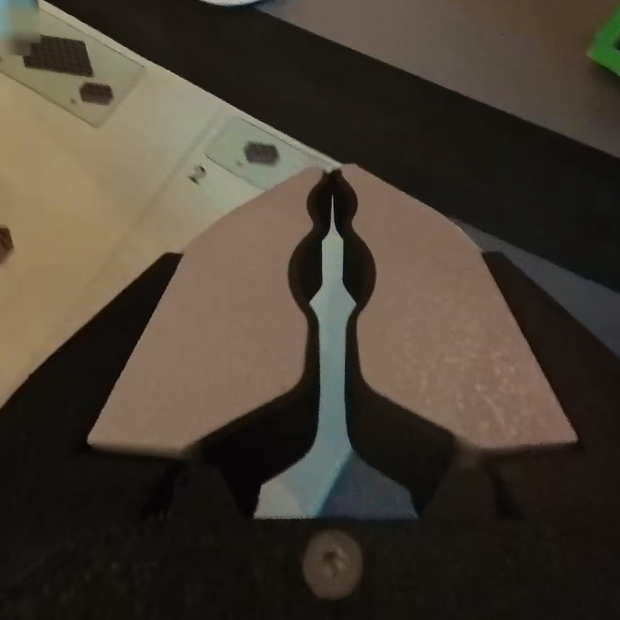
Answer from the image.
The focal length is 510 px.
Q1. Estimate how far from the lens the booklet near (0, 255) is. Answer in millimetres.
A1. 179 mm.

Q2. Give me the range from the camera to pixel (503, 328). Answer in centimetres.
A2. 8.1 cm.

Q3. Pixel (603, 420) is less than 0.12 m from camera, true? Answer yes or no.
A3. Yes.

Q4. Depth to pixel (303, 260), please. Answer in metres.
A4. 0.097 m.

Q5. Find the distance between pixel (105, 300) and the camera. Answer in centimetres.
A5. 17.5 cm.

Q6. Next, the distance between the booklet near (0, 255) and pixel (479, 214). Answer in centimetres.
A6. 16.5 cm.

